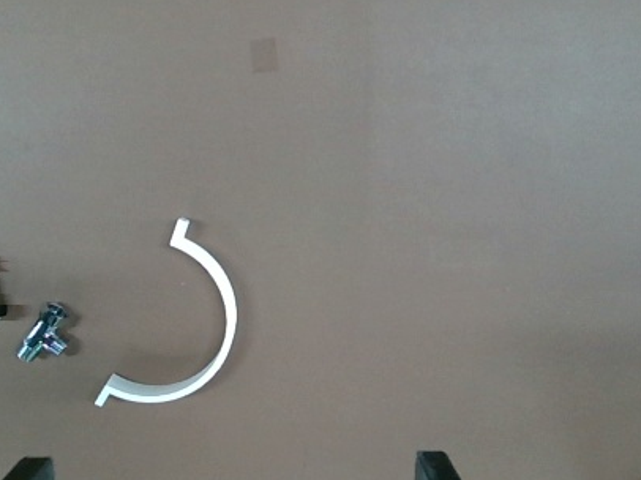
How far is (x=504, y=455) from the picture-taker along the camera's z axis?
2.006 ft

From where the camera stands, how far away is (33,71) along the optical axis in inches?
21.13

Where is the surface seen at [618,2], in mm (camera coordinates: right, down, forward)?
(265, -213, 563)

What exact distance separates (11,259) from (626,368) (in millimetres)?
596

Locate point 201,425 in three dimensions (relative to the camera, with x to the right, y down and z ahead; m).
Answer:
(-0.116, 0.181, 0.589)

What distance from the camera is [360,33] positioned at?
552 mm

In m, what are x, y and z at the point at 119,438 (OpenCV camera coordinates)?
(-0.197, 0.194, 0.585)

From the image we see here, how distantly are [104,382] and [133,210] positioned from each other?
6.68 inches

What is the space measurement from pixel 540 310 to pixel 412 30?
0.940 ft

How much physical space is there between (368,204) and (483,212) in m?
0.107

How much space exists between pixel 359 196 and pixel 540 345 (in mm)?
226

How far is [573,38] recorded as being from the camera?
1.852 feet

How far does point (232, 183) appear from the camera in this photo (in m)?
0.561

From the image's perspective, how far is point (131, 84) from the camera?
0.544m

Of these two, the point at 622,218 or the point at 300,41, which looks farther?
the point at 622,218

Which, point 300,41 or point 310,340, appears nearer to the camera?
point 300,41

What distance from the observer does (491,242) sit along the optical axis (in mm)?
584

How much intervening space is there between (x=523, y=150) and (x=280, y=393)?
32.2cm

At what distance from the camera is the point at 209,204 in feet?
1.844

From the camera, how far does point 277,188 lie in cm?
56.4
